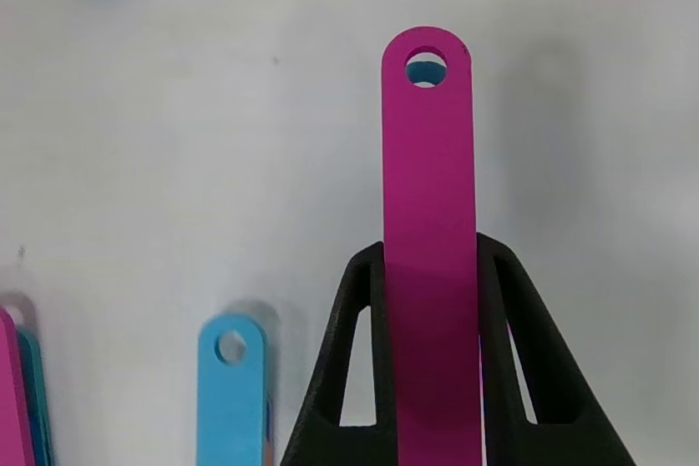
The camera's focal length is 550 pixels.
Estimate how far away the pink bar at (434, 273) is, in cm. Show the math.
Physical span ≈ 2.0 cm
Endpoints: (385, 275), (476, 272)
Span in the image = √((476 − 385)² + (275 − 272)²) = 91 px
Depth = focal length × physical span ÷ span in the image = 550 × 2.0 ÷ 91 = 12.1 cm
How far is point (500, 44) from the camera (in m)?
0.159
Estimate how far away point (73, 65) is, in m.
0.177
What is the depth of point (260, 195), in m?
0.167
